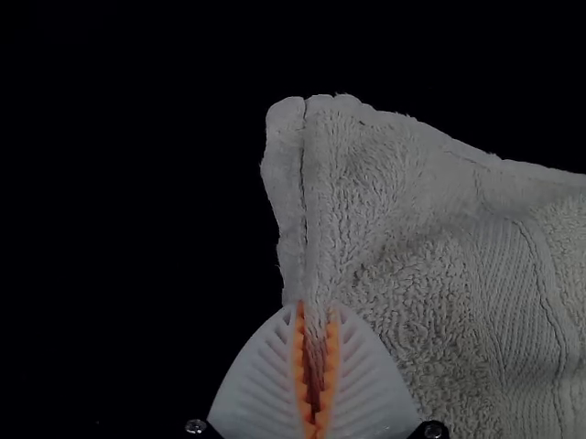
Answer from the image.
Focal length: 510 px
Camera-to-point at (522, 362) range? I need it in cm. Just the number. 14.8
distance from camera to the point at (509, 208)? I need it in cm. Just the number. 16.7
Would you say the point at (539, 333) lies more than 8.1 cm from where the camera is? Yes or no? yes
